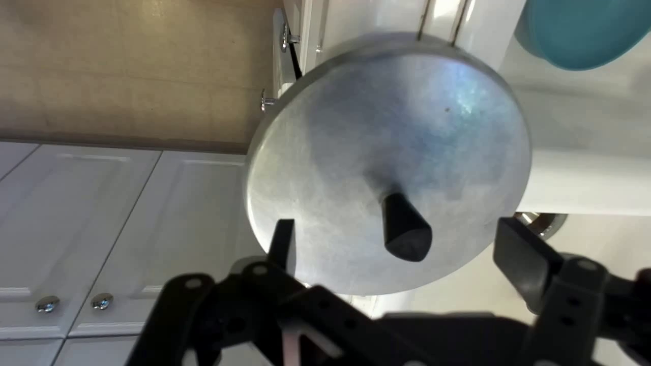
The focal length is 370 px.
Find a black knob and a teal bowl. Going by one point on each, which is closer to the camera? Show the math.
Black knob: at (407, 228), depth ≈ 16.4 cm
Teal bowl: at (590, 35), depth ≈ 36.3 cm
Compare the depths: 16.4 < 36.3
Closer to the camera: black knob
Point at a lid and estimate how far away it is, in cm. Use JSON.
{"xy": [346, 147], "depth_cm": 17.1}
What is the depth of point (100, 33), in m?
1.013
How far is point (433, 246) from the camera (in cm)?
21.5
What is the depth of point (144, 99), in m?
1.120
